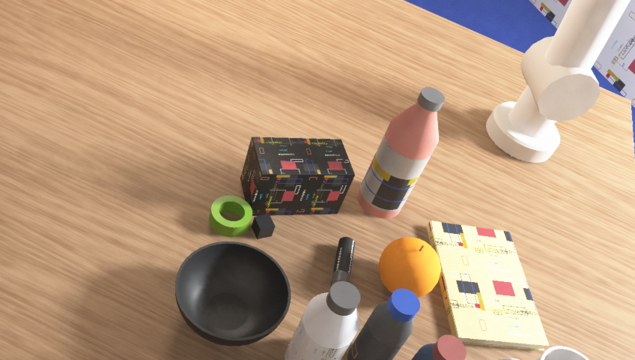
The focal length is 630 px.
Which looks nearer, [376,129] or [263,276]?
[263,276]

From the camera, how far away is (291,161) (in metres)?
0.768

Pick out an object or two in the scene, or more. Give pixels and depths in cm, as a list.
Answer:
- book [485, 288]: 80.2 cm
- battery [343, 260]: 75.9 cm
- bottle [386, 328]: 62.1 cm

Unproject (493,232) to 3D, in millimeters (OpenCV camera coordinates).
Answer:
(246, 73, 879)

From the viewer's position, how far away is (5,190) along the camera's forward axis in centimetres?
72.1

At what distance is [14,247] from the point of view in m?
0.673

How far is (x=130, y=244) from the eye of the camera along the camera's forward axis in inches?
28.19

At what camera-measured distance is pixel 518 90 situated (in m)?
1.191

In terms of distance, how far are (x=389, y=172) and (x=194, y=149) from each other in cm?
26.5

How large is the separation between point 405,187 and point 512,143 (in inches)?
11.62

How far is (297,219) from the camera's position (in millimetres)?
812

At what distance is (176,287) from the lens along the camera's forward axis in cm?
63.7

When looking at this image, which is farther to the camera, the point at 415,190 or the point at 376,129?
the point at 376,129

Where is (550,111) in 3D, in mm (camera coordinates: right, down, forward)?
(359, -106, 970)

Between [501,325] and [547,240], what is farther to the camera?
[547,240]

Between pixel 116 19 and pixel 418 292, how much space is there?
643 mm

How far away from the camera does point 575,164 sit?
1.072 metres

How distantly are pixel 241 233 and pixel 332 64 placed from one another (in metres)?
0.424
